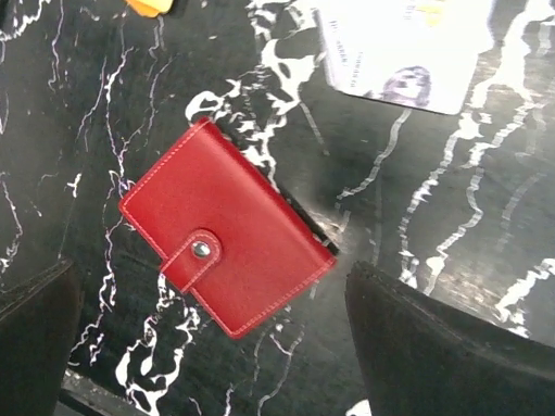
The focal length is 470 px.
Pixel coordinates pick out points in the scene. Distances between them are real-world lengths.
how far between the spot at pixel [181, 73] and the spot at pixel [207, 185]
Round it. approximately 0.06 m
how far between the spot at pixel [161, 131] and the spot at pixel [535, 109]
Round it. approximately 0.19 m
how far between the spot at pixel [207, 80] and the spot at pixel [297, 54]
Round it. approximately 0.05 m
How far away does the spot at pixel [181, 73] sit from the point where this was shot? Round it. approximately 0.26 m
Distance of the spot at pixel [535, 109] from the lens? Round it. approximately 0.23 m
